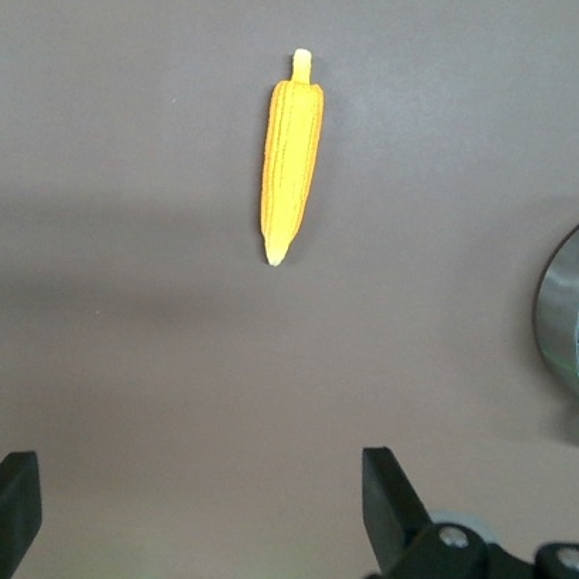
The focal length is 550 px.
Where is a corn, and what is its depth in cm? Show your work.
Position in the image: (297, 104)
Edge pixels: (276, 264), (304, 51)
Size in pixels = √((304 − 276)² + (264 − 51)²) = 215 px
Physical size ≈ 20.9 cm
Distance = focal length × physical size / size in pixels = 550 × 20.9 / 215 = 53.5 cm
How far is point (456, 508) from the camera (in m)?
0.63
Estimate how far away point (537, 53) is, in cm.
52.9
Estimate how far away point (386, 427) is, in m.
0.61
